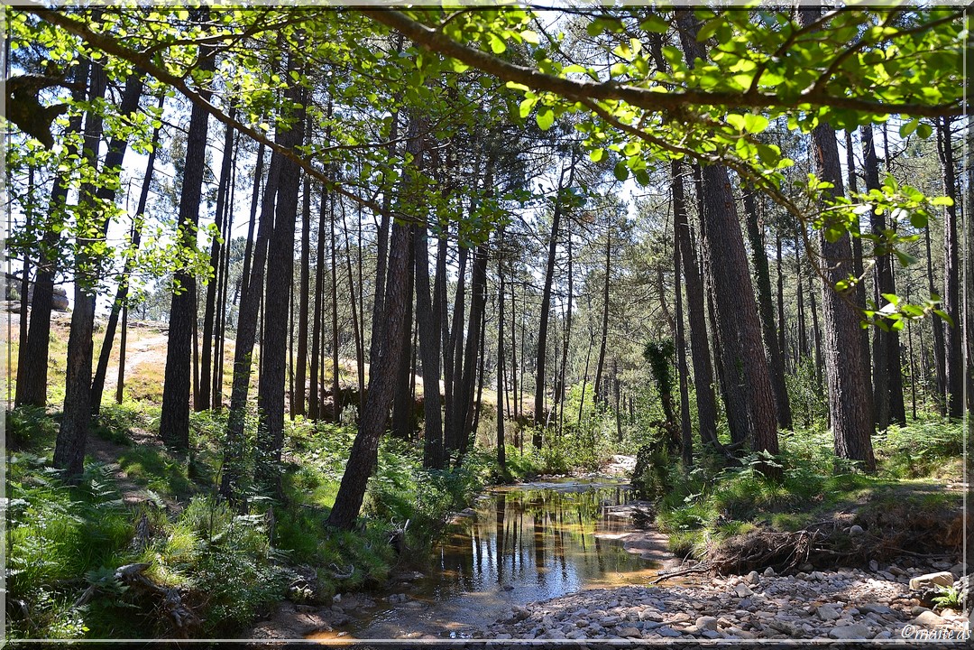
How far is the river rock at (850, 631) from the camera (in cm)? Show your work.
Opposite edges: (828, 633), (870, 631)
Real size ≈ 32.5 cm
Apparent size = sqrt((870 - 828)^2 + (633 - 631)^2) = 42 px
Focal length ≈ 580 px
Distance from the camera = focal length * real size / apparent size = 580 * 32.5 / 42 = 448.8 cm
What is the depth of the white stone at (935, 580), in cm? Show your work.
Opposite edges: (909, 583), (954, 578)
Real size ≈ 40.8 cm
Apparent size = sqrt((954 - 909)^2 + (583 - 578)^2) = 45 px
Distance from the camera = focal length * real size / apparent size = 580 * 40.8 / 45 = 525.9 cm
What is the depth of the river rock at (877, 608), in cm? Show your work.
Opposite edges: (857, 608), (892, 611)
Real size ≈ 29.6 cm
Apparent size = sqrt((892 - 857)^2 + (611 - 608)^2) = 35 px
Distance from the camera = focal length * real size / apparent size = 580 * 29.6 / 35 = 490.5 cm
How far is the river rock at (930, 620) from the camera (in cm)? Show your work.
Opposite edges: (915, 617), (944, 623)
Real size ≈ 22.9 cm
Apparent size = sqrt((944 - 915)^2 + (623 - 617)^2) = 30 px
Distance from the camera = focal length * real size / apparent size = 580 * 22.9 / 30 = 442.7 cm
